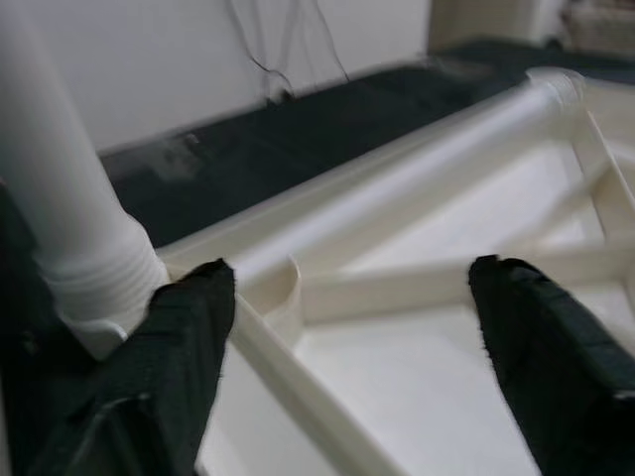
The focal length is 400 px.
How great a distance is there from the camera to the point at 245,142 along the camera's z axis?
49.2cm

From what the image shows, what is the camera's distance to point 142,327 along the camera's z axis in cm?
7.0

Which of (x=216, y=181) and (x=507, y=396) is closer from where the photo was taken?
(x=507, y=396)

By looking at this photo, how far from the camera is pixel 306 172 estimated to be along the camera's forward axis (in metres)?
0.425

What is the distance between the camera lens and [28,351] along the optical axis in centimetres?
24.0

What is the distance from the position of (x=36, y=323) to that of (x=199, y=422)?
24.5 cm

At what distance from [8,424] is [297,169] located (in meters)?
0.313

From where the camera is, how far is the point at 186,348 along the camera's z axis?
68mm

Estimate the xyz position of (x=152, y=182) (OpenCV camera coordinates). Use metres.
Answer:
(-0.173, -0.053, 0.417)

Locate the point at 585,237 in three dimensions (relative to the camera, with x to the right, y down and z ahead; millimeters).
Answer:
(187, 3, 277)

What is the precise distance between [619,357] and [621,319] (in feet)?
0.658

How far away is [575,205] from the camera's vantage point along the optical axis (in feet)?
1.009

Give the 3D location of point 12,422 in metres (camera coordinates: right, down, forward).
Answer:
(-0.159, 0.099, 0.207)

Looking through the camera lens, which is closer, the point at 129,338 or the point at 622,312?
the point at 129,338

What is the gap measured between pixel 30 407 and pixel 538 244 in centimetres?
32.3

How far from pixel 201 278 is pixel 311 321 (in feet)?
0.481

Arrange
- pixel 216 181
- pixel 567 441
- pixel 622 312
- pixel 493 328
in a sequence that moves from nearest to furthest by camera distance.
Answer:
pixel 567 441 < pixel 493 328 < pixel 622 312 < pixel 216 181

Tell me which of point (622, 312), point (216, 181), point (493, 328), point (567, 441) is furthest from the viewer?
point (216, 181)

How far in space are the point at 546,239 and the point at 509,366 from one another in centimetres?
23.0

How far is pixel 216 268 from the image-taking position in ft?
0.318

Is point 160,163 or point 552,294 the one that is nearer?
point 552,294

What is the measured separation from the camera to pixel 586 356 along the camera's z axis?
0.203 ft

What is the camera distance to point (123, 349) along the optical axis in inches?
2.56
